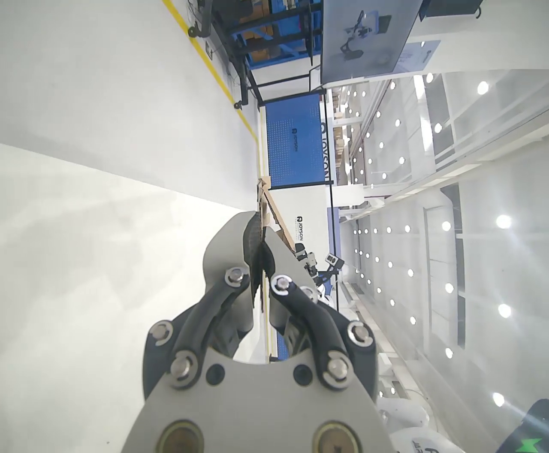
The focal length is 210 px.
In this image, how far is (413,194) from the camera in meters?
4.634

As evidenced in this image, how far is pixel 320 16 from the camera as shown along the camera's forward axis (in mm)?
1714

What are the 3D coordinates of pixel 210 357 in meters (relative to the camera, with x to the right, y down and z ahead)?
(-0.016, 0.039, 0.062)

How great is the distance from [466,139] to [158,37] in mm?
4504

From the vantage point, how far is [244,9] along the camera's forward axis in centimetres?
157.9

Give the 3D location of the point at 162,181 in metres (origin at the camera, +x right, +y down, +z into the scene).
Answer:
(-0.589, -0.289, 1.202)

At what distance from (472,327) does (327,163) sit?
4043 mm

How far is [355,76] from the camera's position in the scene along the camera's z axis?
94.51 inches

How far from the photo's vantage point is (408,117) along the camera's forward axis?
4.212 metres

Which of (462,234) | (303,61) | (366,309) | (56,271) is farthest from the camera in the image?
(366,309)

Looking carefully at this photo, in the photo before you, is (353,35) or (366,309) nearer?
(353,35)

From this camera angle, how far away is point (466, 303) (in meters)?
3.667

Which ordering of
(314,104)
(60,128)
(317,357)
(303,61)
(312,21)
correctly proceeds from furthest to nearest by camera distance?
1. (314,104)
2. (303,61)
3. (312,21)
4. (60,128)
5. (317,357)

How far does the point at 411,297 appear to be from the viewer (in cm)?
514.7

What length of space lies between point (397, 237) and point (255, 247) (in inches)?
260.04

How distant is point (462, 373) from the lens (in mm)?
3548

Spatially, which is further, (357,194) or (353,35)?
(357,194)

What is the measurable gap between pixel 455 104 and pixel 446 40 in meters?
1.504

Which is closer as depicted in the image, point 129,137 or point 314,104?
point 129,137

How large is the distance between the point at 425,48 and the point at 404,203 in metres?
3.692

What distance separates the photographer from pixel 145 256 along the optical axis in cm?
31.2

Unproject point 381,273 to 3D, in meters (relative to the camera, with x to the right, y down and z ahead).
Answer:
(3.806, 1.395, 6.446)

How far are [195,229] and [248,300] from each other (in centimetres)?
38.8
